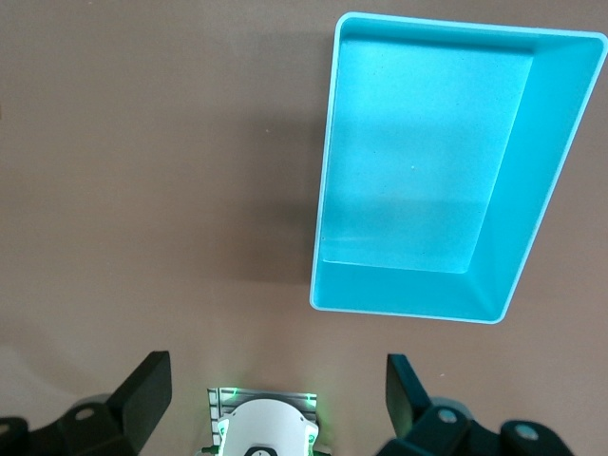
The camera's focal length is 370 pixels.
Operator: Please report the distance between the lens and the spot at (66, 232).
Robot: 53.0 cm.
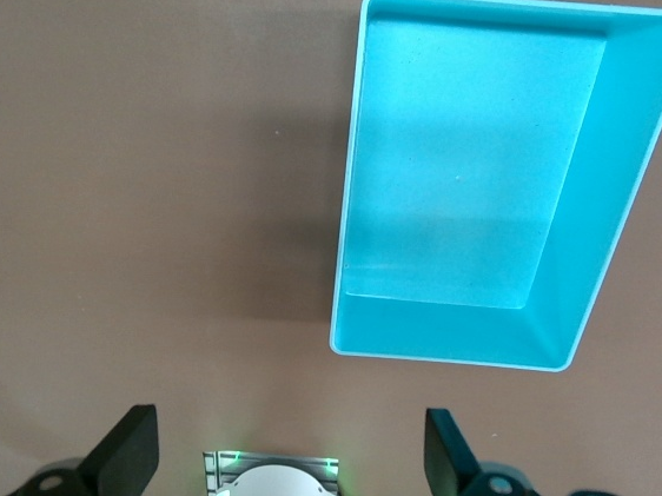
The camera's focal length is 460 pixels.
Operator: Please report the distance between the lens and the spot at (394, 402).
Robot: 60.2 cm.
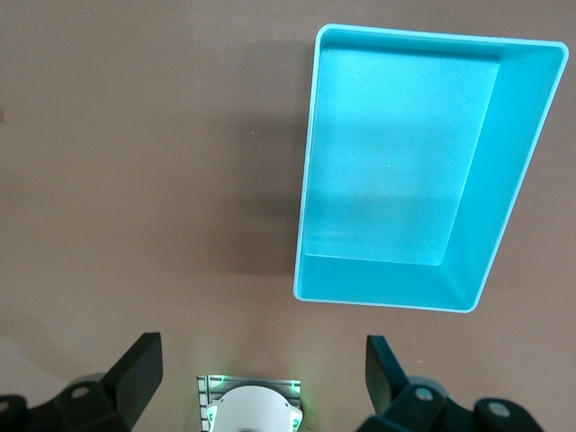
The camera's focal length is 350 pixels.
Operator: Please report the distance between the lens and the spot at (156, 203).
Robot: 51.2 cm.
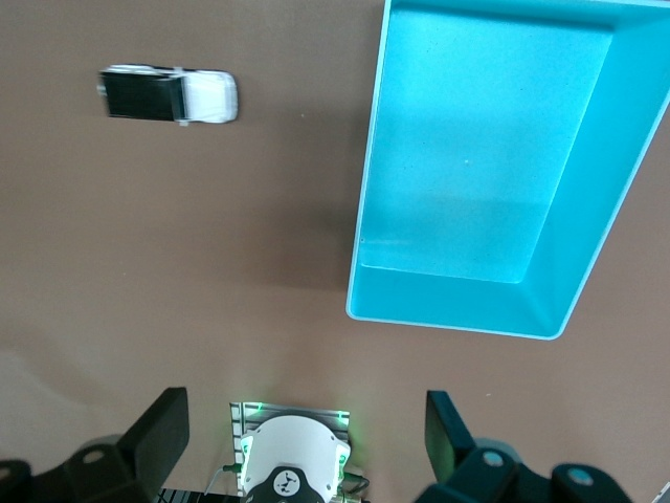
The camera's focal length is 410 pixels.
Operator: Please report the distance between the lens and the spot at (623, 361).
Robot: 57.8 cm.
